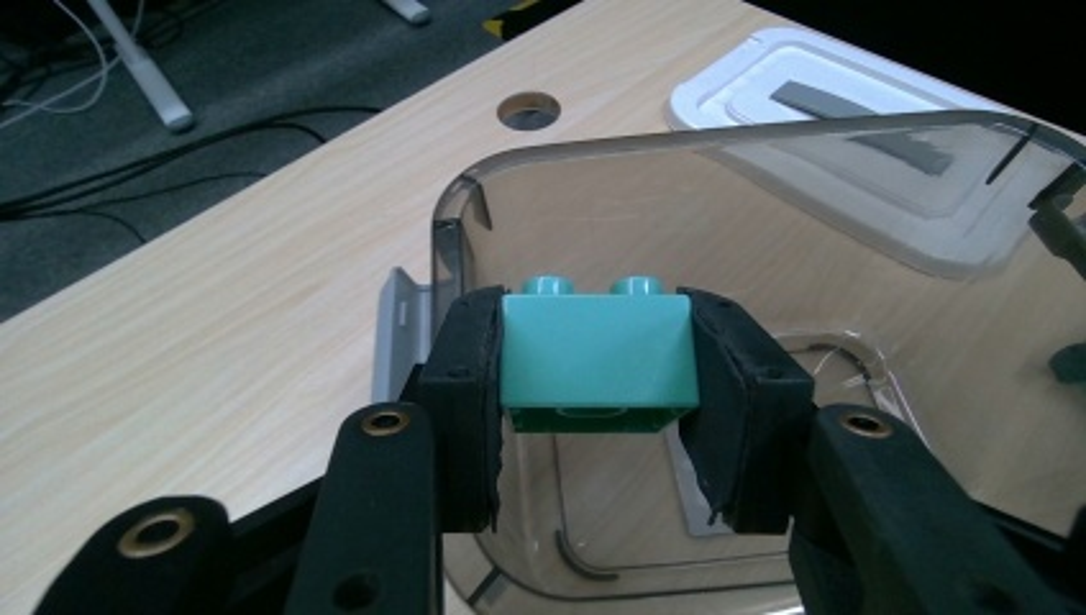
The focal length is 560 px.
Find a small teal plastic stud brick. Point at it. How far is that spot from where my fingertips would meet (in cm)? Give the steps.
Where the fingertips would meet: at (590, 344), depth ~ 11.4 cm
Small teal plastic stud brick: at (598, 349), depth ~ 9.7 cm
Ahead = object depth - fingertip depth = 9.7 - 11.4 = -1.7 cm
Right of the fingertips ~ 0.0 cm
Down from the fingertips ~ 0.0 cm
Total distance = sqrt(ahead**2 + right**2 + down**2) = sqrt((-1.7)**2 + 0.0**2 + 0.0**2) = 1.7 cm
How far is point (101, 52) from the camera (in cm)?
163.2
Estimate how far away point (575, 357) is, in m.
0.10
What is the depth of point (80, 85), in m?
1.56
